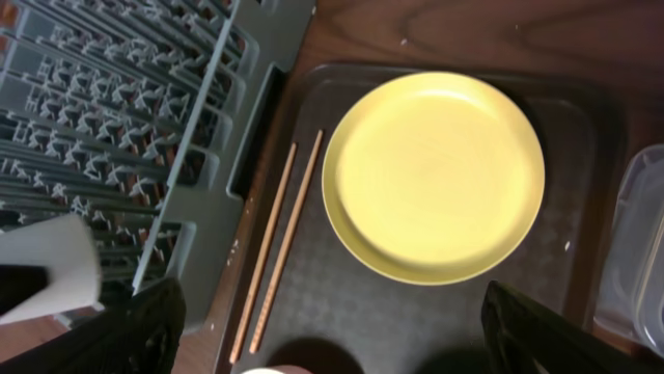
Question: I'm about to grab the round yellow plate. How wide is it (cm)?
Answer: 18.8

